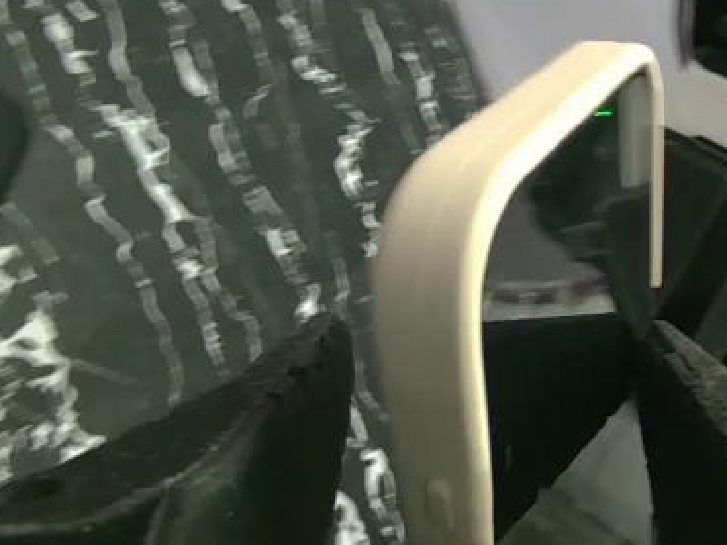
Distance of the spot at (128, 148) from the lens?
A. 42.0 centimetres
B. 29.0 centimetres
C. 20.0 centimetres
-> A.
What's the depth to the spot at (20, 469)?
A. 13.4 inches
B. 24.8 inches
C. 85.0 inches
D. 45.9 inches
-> A.
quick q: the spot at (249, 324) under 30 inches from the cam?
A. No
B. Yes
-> B.
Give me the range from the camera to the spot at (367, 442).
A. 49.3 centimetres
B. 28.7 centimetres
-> A.
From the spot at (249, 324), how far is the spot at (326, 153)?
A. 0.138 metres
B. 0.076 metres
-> A.
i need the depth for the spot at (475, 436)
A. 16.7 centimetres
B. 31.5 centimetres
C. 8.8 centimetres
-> C.
